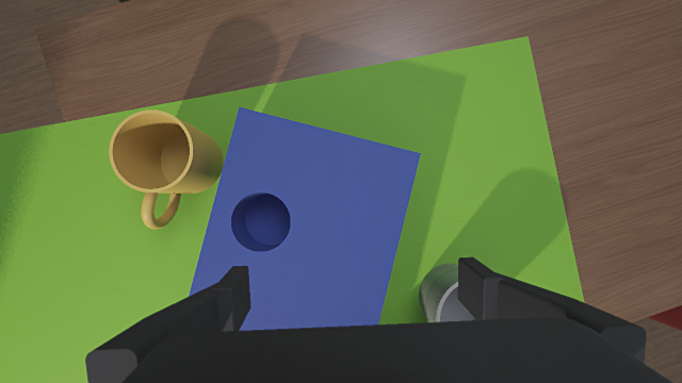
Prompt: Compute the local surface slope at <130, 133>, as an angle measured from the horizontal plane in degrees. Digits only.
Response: 90

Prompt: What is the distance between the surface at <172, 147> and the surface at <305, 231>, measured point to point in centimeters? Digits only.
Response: 18.5

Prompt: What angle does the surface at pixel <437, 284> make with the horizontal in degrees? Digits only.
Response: 87

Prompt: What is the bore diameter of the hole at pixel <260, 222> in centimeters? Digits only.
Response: 5.4

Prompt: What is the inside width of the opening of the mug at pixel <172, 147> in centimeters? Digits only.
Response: 6.6

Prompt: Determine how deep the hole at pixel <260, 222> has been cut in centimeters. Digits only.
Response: 4.6

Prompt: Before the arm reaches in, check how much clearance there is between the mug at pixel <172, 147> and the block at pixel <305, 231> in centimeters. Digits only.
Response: 2.2

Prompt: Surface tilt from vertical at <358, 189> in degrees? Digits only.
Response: 90

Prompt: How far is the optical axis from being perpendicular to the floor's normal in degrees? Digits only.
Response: 88

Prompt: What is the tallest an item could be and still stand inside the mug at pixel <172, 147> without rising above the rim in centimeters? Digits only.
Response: 7.5

